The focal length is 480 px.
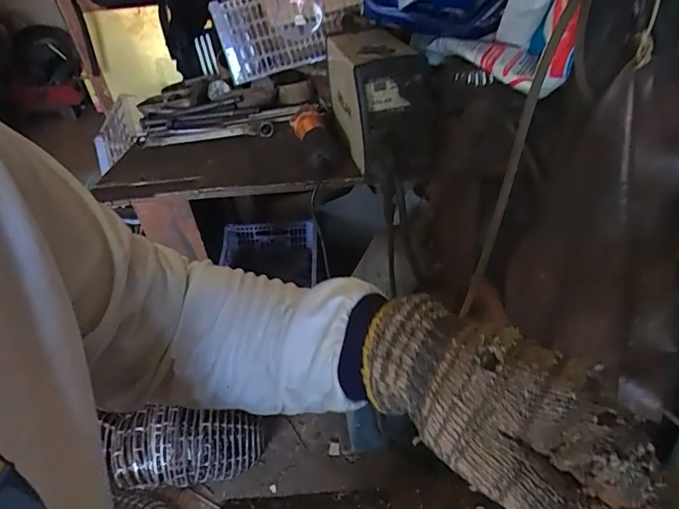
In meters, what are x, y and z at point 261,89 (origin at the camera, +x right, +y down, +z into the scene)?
(-0.218, -0.465, 1.348)

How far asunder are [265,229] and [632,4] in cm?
123.6

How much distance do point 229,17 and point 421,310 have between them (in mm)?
1132

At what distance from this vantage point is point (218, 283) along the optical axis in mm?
342

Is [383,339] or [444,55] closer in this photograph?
[383,339]

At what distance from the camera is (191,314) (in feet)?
1.064

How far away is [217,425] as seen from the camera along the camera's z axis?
4.183ft

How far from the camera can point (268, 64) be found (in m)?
1.248

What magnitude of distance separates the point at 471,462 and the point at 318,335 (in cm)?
11.6

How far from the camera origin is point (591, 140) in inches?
32.38

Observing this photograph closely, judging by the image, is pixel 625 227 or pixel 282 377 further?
pixel 625 227

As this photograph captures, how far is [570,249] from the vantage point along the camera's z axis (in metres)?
0.818

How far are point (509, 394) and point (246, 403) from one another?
18.4 cm

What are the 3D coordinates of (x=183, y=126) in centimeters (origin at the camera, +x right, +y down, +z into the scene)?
(-42.6, -35.0, 130.7)

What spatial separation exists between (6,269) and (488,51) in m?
1.134

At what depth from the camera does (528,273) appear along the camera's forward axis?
91.1 cm

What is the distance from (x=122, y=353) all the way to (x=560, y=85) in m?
0.948

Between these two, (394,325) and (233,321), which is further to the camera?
(233,321)

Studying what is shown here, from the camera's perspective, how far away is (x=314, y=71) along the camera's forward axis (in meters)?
1.377

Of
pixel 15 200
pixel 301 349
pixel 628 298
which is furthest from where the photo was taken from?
pixel 628 298

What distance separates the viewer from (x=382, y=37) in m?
1.076

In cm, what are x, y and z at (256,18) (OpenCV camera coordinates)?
(-20.5, -58.2, 118.1)

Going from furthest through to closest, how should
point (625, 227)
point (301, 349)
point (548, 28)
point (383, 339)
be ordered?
point (548, 28), point (625, 227), point (301, 349), point (383, 339)
